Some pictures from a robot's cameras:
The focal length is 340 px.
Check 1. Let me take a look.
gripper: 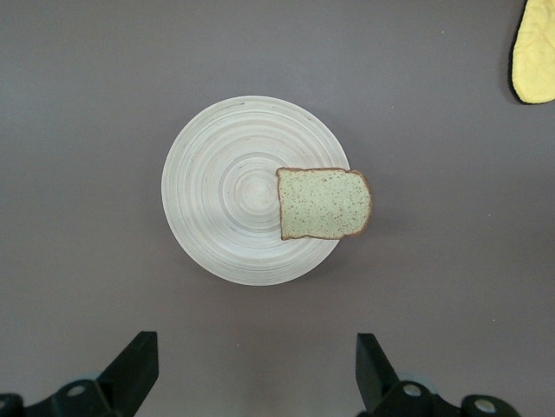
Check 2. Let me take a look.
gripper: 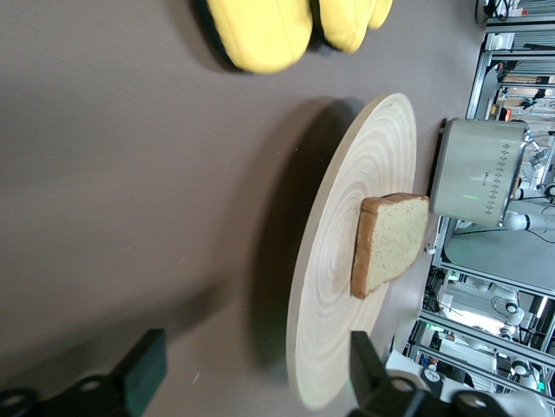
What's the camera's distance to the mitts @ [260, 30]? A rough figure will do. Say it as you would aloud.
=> Six inches
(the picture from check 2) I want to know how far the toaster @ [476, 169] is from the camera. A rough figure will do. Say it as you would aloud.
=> Thirty-two inches
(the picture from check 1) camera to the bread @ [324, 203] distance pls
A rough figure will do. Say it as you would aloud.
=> Twenty inches
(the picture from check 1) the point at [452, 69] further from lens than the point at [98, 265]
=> Nope
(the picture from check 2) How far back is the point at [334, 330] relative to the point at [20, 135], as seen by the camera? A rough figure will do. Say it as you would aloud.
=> Nine inches
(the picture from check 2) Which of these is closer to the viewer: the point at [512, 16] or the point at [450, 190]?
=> The point at [450, 190]
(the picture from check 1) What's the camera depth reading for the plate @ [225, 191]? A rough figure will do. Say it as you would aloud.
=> Twenty-two inches
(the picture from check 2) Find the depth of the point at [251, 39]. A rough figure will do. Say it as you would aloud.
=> Six inches
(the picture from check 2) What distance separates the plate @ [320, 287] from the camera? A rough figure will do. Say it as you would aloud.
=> Eleven inches
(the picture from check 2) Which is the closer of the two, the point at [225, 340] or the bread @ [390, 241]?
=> The point at [225, 340]
